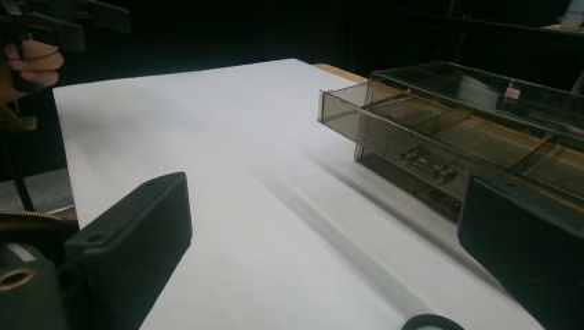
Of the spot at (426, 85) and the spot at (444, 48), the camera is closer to the spot at (426, 85).
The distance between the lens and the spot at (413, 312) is 193 mm.
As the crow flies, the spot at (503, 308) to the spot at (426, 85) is 233 mm.
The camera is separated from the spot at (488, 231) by 80 mm.
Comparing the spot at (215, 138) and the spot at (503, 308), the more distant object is the spot at (215, 138).
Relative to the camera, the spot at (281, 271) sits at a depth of 215 mm.
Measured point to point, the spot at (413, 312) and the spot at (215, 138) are 290 mm apart.
